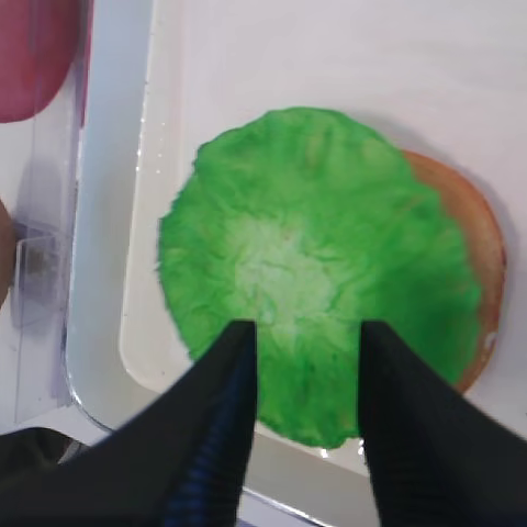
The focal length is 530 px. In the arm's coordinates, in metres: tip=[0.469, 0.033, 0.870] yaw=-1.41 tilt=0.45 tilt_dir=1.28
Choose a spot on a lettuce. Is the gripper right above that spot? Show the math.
Lettuce: pixel (316, 268)
Spot straight below the gripper: (382, 289)
Offset right in the image ≈ -0.025 m
Offset up in the image ≈ 0.004 m
Image right, in the arm's axes = (cos(yaw), sin(yaw)) = (cos(-1.41), sin(-1.41)) = (0.160, -0.987)
Image up, in the arm's axes = (-sin(yaw), cos(yaw)) = (0.987, 0.160)
Move = offset right * image right + offset up * image up = -0.025 * (0.160, -0.987) + 0.004 * (0.987, 0.160) = (0.000, 0.025) m
Target = tip + move = (0.469, 0.033) + (0.000, 0.025) = (0.469, 0.058) m
Length of the move = sqrt(0.000^2 + 0.025^2) = 0.025 m
Lined up (within 0.02 m)? 0.025 >= 0.02, so no
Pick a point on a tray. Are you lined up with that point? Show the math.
Tray: pixel (120, 328)
Spot straight below the gripper: (382, 289)
Offset right in the image ≈ -0.134 m
Offset up in the image ≈ -0.040 m
Image right, in the arm's axes = (cos(yaw), sin(yaw)) = (cos(-1.41), sin(-1.41)) = (0.160, -0.987)
Image up, in the arm's axes = (-sin(yaw), cos(yaw)) = (0.987, 0.160)
Move = offset right * image right + offset up * image up = -0.134 * (0.160, -0.987) + (-0.040) * (0.987, 0.160) = (-0.061, 0.126) m
Target = tip + move = (0.469, 0.033) + (-0.061, 0.126) = (0.408, 0.159) m
Length of the move = sqrt((-0.061)^2 + 0.126^2) = 0.140 m
Lined up (within 0.02 m)? 0.140 >= 0.02, so no
